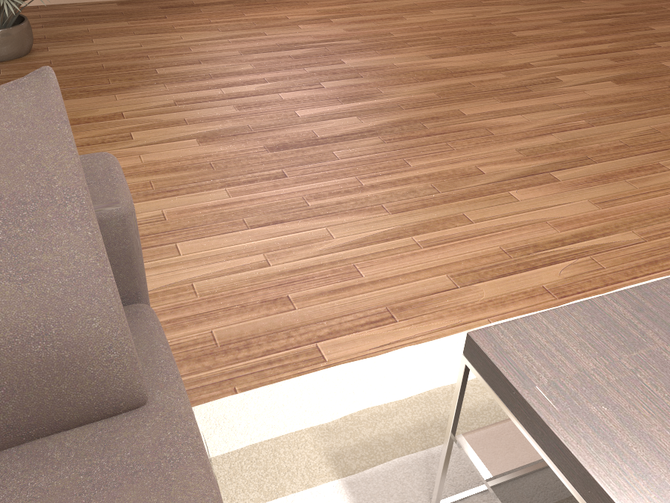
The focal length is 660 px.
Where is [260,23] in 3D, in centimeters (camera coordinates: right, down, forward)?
(-54, -166, 481)

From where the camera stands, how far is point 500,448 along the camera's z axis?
55.7 inches

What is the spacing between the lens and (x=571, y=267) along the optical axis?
2445mm

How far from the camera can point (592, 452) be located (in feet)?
3.46

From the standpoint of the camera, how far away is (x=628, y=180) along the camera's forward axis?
3031 millimetres

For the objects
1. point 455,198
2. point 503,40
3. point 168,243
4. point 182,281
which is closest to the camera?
point 182,281

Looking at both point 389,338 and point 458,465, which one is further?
point 389,338

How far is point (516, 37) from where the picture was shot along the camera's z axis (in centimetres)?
477

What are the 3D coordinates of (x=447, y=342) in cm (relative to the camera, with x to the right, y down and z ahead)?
(35, 28, 207)

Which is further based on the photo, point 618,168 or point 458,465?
point 618,168

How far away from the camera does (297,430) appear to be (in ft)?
5.77

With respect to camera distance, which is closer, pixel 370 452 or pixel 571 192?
pixel 370 452

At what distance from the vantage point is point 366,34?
469 centimetres

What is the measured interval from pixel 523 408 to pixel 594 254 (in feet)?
5.07

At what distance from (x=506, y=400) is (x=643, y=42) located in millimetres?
4437

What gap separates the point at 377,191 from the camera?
9.34ft

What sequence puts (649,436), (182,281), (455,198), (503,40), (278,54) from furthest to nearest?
(503,40) → (278,54) → (455,198) → (182,281) → (649,436)

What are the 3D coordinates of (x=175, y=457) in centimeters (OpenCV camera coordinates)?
(-25, 32, 102)

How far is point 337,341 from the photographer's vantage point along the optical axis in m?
2.06

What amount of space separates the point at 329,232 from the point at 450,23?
10.1 feet

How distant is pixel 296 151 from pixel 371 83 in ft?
3.33

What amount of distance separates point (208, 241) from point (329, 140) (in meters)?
1.02

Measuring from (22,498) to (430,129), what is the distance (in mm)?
2820
